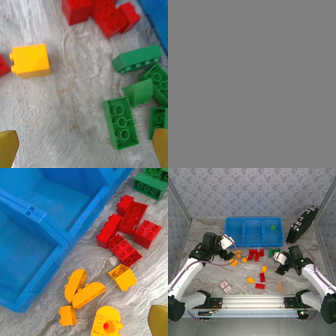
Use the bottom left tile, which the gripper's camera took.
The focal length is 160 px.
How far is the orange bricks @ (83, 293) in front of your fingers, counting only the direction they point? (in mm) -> Roughly 151 mm.
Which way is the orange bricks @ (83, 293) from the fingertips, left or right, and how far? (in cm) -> Right by 2.9 cm.
